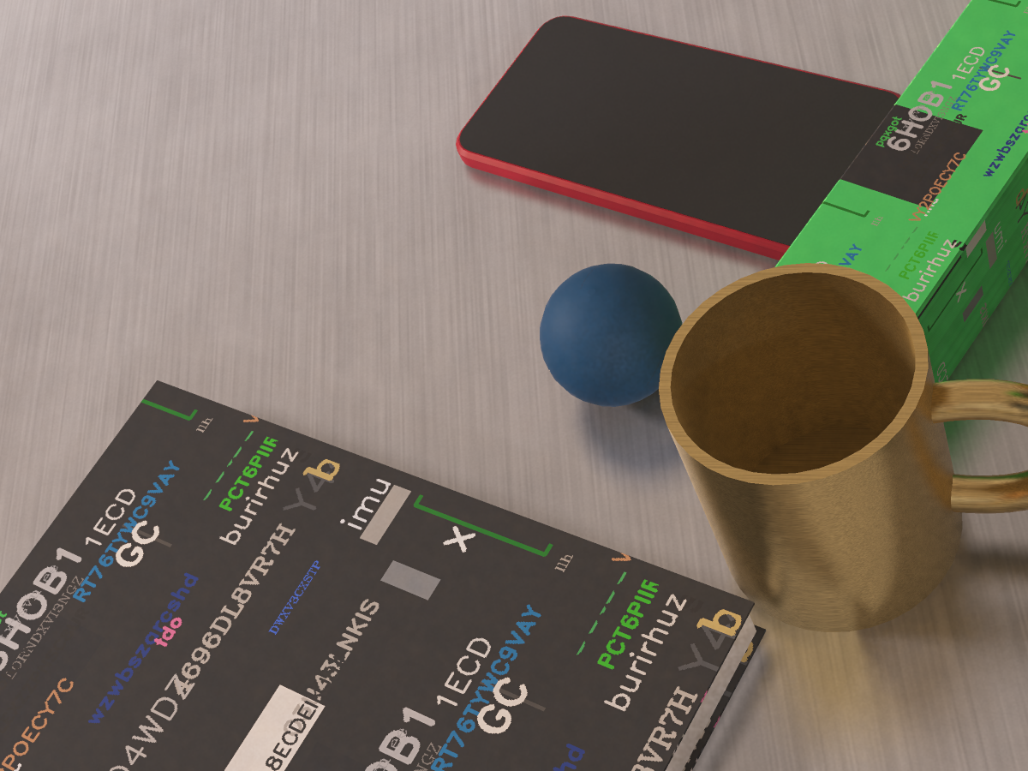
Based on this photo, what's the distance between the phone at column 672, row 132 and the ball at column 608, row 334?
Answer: About 109 mm.
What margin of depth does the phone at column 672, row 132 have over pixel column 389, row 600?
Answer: About 83 mm.
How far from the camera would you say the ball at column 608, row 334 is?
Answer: About 505 mm.
